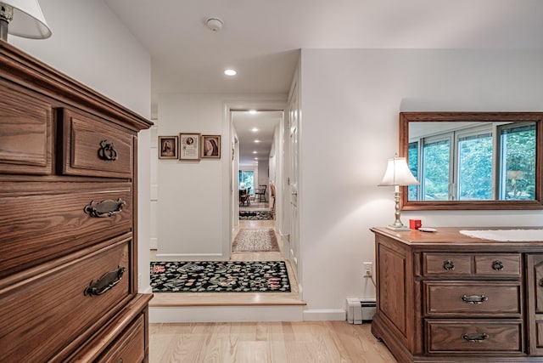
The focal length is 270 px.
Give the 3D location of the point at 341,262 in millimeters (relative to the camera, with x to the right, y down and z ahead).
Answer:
(596, 686, 2277)

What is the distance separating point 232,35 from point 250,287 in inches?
87.5

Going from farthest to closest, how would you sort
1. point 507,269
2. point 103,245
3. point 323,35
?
point 323,35, point 507,269, point 103,245

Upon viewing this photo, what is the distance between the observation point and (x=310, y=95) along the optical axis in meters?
2.29

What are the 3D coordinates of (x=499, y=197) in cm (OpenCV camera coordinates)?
(192, 14, 225)

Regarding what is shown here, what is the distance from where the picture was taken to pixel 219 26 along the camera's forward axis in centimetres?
194

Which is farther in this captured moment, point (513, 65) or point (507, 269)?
point (513, 65)

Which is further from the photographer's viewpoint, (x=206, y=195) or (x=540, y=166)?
(x=206, y=195)

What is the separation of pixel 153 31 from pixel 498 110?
2.91 meters

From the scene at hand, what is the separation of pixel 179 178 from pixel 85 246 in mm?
2956

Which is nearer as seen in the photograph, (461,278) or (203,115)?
(461,278)

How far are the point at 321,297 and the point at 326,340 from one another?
0.35m

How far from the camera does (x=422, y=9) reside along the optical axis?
179 centimetres

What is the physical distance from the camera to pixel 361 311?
87.2 inches

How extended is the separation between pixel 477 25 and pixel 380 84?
735mm

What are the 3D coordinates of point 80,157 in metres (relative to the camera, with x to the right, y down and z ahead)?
(-0.45, -0.06, 0.63)

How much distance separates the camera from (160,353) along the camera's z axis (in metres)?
1.83

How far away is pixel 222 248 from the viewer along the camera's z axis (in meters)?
3.49

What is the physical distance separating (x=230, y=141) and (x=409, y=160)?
2211mm

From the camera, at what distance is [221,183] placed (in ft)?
11.5

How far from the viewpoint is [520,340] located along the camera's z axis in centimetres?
157

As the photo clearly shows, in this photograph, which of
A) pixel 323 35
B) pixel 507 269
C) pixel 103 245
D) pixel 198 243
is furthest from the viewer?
pixel 198 243

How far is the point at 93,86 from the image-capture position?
5.49 ft
